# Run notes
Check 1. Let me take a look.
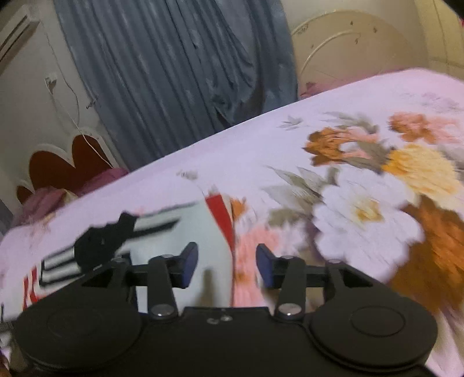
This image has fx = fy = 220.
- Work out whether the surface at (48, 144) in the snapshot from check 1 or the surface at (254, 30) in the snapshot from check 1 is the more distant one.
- the surface at (48, 144) in the snapshot from check 1
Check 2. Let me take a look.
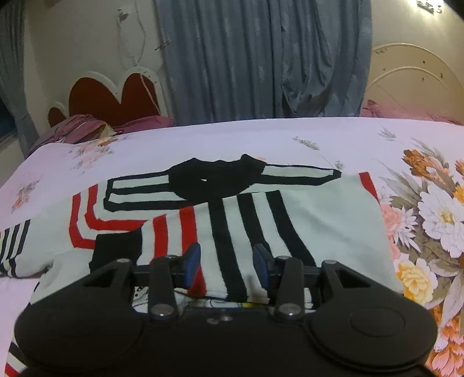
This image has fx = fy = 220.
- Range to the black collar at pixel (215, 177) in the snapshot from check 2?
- 1.1 ft
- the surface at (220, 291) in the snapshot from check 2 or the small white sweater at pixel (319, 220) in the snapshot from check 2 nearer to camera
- the surface at (220, 291) in the snapshot from check 2
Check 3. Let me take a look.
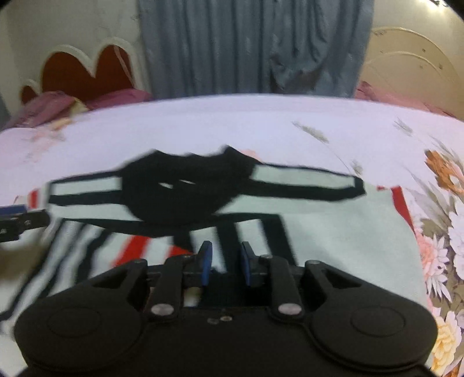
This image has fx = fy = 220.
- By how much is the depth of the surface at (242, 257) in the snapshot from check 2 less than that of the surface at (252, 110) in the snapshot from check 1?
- 3.9 ft
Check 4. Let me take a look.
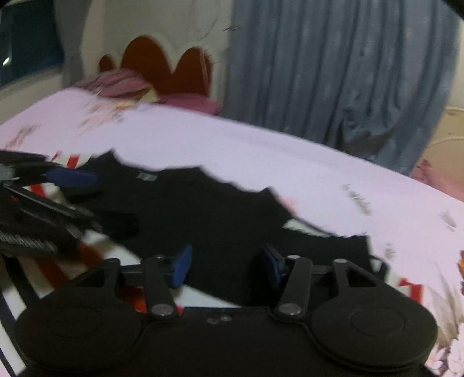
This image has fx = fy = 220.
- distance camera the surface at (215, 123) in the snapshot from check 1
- 5.0 ft
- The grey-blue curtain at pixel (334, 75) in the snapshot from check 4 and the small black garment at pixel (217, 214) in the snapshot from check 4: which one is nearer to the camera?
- the small black garment
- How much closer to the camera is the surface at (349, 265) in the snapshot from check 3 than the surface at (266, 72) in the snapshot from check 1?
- 3.7 ft
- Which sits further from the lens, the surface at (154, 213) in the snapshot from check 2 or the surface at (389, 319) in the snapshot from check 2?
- the surface at (154, 213) in the snapshot from check 2
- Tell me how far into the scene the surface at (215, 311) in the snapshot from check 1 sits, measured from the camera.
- 0.2 ft
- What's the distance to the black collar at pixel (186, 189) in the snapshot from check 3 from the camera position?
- 0.7 ft
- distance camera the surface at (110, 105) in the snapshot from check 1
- 4.4 ft
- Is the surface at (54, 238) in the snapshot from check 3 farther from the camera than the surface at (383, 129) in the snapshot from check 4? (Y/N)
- N
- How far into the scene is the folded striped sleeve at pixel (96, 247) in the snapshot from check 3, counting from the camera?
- 0.6 ft
